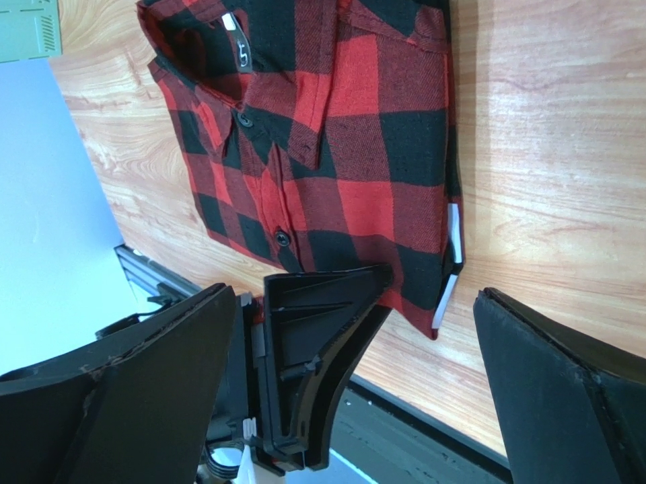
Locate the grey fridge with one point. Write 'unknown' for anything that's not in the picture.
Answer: unknown
What's the distance to the red shirt at pixel x=334, y=131 from the camera position? A rough figure will do. Write 'unknown' for anything that's not in the picture.
Answer: ~25 centimeters
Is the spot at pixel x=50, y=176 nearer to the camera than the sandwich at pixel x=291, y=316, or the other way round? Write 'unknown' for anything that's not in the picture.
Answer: unknown
